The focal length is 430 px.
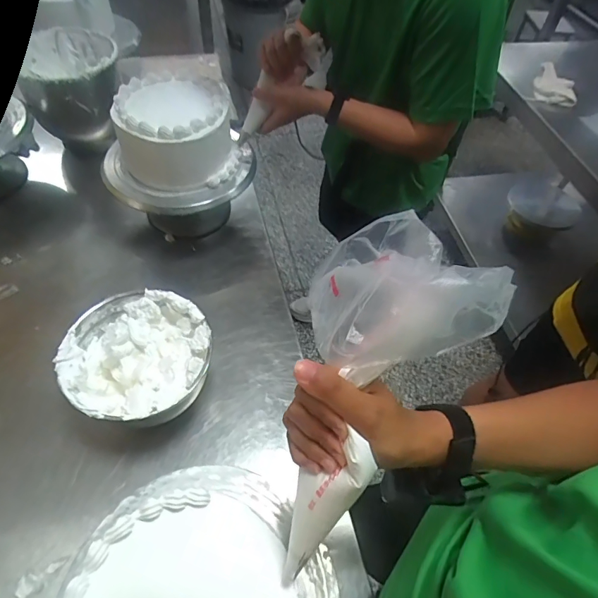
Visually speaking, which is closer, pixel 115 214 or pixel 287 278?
pixel 115 214

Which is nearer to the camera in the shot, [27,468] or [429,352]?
[429,352]

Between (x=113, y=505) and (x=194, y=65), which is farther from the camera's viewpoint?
(x=194, y=65)

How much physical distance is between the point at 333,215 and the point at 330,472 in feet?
3.17

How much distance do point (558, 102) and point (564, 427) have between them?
51.26 inches

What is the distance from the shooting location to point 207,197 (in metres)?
0.78

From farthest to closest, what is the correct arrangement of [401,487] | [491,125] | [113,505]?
[491,125] > [113,505] > [401,487]

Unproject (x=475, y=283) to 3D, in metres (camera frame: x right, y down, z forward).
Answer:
(0.107, -0.010, 0.258)

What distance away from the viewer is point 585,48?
1554 mm

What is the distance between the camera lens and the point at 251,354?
0.75 metres

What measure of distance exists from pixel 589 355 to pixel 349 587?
1.846ft

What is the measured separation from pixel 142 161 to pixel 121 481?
0.51 meters

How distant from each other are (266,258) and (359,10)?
47.1cm

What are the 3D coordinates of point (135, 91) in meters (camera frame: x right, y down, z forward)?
(-0.285, -0.363, 0.747)

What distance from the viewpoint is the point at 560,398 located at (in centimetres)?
38.5

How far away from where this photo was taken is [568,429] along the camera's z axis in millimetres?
357

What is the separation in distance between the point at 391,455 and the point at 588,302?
0.67 metres

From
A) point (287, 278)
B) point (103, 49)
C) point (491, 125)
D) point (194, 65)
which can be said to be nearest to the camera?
point (103, 49)

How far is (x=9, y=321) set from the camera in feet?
2.46

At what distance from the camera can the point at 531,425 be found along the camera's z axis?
1.177 feet

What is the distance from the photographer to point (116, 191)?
29.90 inches

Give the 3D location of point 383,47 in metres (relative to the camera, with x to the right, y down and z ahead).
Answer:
(0.160, -0.477, 0.810)

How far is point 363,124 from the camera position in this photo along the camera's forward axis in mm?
808
